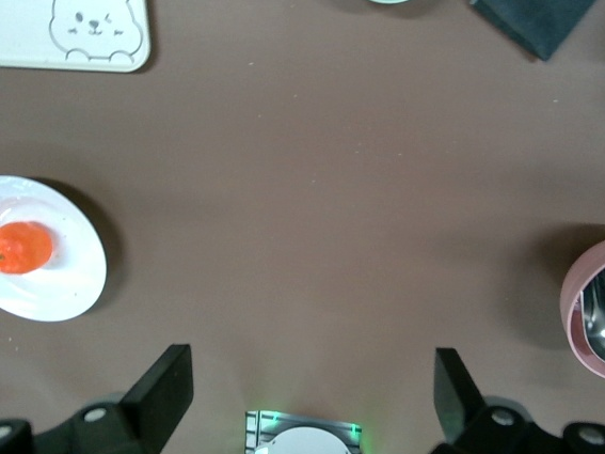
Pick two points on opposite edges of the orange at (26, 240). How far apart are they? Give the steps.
True size ≈ 6.8 cm
Edges: (26, 222), (26, 271)
Apparent size = 271 − 222 = 49 px
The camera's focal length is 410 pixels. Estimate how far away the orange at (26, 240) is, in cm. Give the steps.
Distance from the camera = focal length × true size / apparent size = 410 × 6.8 / 49 = 56.9 cm
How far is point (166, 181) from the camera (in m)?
0.563
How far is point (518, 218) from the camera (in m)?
0.549
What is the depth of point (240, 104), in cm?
52.2
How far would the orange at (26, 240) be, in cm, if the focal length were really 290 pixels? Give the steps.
Distance from the camera = focal length × true size / apparent size = 290 × 6.8 / 49 = 40.2 cm
